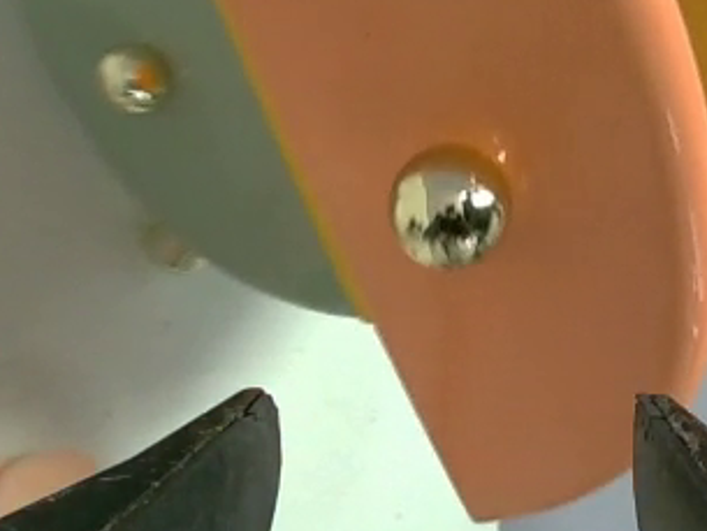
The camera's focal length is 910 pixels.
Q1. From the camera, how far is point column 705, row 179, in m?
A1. about 0.146 m

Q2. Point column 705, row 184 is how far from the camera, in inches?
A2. about 5.8 in

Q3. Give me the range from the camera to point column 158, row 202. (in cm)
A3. about 35.1 cm

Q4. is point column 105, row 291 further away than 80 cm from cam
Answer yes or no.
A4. no

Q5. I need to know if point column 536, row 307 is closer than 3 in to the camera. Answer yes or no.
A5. no

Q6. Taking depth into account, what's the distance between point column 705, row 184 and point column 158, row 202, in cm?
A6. about 24.2 cm

